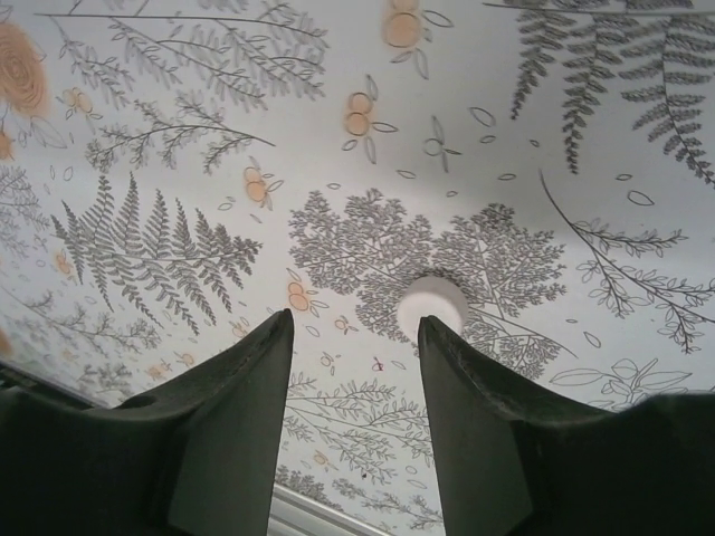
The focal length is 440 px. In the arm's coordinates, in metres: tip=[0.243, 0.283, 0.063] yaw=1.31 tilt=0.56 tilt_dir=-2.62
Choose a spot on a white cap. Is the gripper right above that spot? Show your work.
White cap: pixel (432, 304)
Spot straight below the gripper: (405, 259)
Error right in the picture ≈ 0.016 m
Error up in the picture ≈ -0.012 m
Picture right, in the arm's axes = (cos(yaw), sin(yaw)) = (cos(1.31), sin(1.31)) = (0.258, 0.966)
Picture up, in the arm's axes = (-sin(yaw), cos(yaw)) = (-0.966, 0.258)
Move = error right × picture right + error up × picture up = 0.016 × (0.258, 0.966) + (-0.012) × (-0.966, 0.258) = (0.016, 0.012) m
Goal = tip + move = (0.243, 0.283) + (0.016, 0.012) = (0.259, 0.295) m
Distance to move = √(0.016² + 0.012²) = 0.02000 m
Lined up (within 0.02 m)? 0.02000 ≥ 0.02, so no
